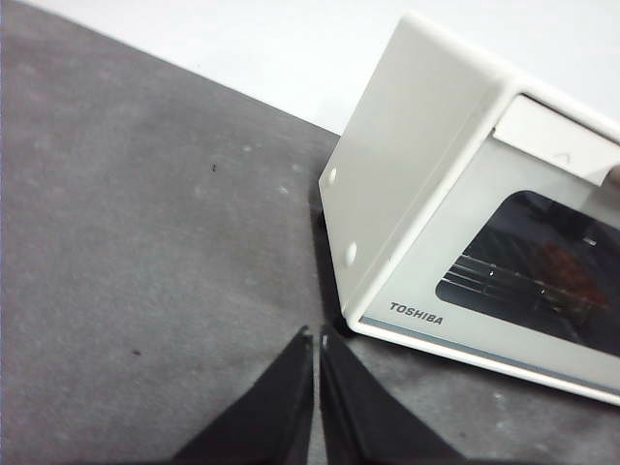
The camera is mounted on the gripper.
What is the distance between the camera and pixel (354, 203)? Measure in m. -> 0.344 metres
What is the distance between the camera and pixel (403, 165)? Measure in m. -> 0.283 metres
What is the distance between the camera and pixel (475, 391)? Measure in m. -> 0.345 metres
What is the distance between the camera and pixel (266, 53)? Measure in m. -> 0.656 metres
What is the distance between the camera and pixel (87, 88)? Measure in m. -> 0.471 metres
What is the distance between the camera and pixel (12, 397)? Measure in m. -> 0.197 metres
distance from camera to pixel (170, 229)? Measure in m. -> 0.342 metres
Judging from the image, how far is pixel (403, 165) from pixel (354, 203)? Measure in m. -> 0.070 metres
